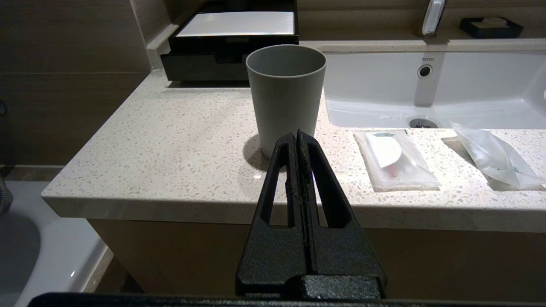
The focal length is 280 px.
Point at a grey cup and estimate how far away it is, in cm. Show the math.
Pixel: (286, 94)
Opposite edges: (253, 105), (321, 93)
Size in the image = sqrt((321 - 253)**2 + (105 - 93)**2) = 69 px
True size ~ 6.5 cm
Distance from the camera = focal length * true size / size in the image = 280 * 6.5 / 69 = 26.4 cm
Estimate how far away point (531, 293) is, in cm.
38.8
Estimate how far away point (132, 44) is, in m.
0.485
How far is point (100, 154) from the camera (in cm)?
34.0
